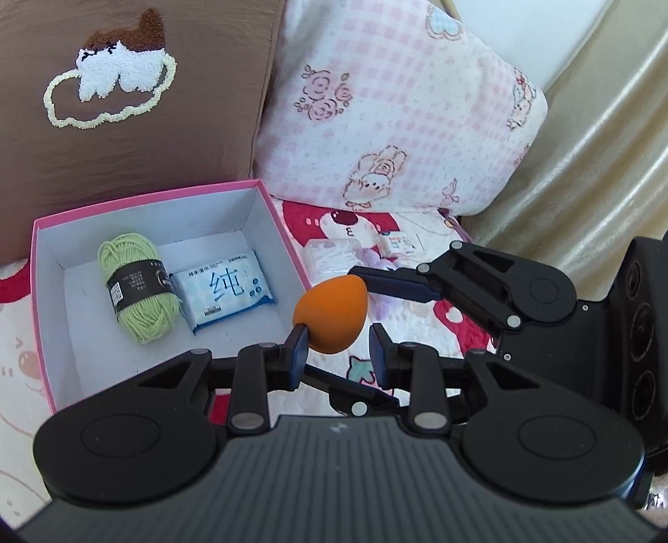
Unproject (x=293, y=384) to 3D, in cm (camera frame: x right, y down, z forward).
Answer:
(-1.5, 4.4, 10.2)

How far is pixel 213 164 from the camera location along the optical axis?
1.142ft

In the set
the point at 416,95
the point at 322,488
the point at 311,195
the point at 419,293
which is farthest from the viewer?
the point at 311,195

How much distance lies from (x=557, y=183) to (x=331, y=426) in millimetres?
955

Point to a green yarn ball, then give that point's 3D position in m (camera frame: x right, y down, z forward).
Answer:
[136, 288], at (-0.206, 0.032, 0.272)

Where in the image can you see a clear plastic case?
(330,255)

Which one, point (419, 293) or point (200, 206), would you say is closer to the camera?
point (419, 293)

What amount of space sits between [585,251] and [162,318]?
925 mm

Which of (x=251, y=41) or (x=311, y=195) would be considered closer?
(x=251, y=41)

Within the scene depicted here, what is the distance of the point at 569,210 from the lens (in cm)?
71.3

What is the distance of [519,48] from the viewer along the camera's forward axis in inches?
22.10

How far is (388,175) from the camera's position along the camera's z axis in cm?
53.1

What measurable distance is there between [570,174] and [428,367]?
91.9 cm

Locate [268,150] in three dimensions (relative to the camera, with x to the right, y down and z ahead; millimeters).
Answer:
(-98, -154, 424)

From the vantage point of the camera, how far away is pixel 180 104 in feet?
0.896

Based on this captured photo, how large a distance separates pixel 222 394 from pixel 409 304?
0.327 metres

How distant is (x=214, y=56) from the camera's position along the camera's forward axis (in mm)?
260

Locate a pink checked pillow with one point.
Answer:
[397, 125]

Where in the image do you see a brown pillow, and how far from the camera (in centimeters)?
[125, 105], 23.7 centimeters

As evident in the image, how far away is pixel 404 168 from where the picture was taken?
0.536m

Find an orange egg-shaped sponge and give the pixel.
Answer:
[331, 314]

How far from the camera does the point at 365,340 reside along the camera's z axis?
439 millimetres

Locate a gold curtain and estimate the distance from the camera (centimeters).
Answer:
(585, 167), 64.6 centimeters
